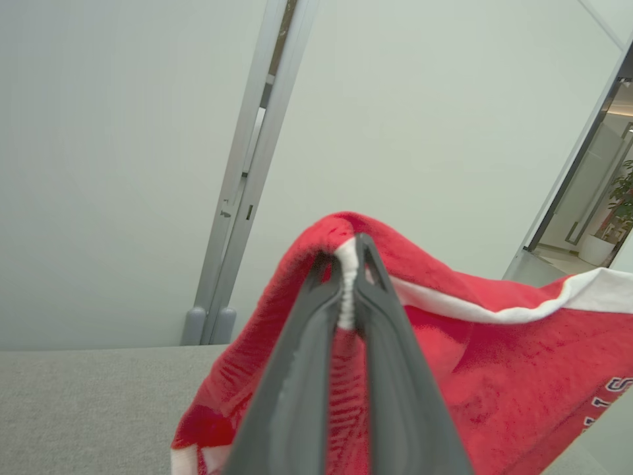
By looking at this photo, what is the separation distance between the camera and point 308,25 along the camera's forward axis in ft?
1.879

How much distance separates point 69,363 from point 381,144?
0.664m

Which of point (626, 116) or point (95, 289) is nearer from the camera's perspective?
point (95, 289)

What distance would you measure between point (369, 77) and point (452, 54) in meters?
0.212

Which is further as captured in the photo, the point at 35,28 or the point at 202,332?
the point at 202,332

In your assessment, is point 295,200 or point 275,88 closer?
point 275,88

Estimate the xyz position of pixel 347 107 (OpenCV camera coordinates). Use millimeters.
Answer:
(65, -273, 664)

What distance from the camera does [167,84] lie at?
541mm

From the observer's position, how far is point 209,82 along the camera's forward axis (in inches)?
22.06

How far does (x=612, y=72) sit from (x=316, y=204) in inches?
38.42

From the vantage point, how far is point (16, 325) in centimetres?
62.0

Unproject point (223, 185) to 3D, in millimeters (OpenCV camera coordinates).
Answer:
(-183, -105, 647)

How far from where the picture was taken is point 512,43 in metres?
0.719

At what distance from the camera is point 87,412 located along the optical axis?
0.335 m

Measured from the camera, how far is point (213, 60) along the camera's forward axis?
54.8 cm

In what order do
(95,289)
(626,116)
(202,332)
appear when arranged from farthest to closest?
(626,116) → (202,332) → (95,289)

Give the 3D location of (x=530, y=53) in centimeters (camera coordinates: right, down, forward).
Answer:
(53.9, -46.4, 74.9)

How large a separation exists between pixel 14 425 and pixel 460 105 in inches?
36.22

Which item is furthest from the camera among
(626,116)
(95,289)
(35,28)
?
(626,116)

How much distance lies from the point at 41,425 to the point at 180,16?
0.565m

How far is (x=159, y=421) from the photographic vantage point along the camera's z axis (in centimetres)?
34.7

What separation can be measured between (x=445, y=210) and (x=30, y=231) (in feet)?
2.997

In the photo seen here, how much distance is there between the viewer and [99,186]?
57.2 centimetres
